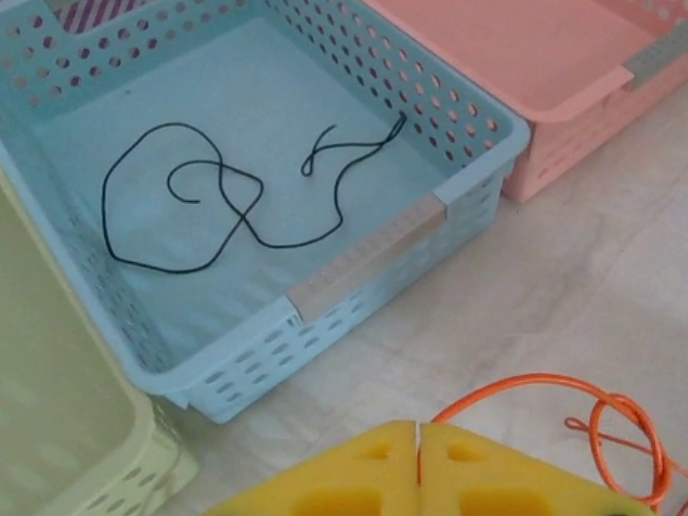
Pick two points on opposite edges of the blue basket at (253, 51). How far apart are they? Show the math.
Actual size ≈ 21.1 cm
Edge pixels: (53, 249), (375, 15)
Apparent size = √((375 - 53)² + (249 - 15)²) = 398 px
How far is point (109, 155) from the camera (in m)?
0.389
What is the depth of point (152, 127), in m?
0.402
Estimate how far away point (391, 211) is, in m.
0.357
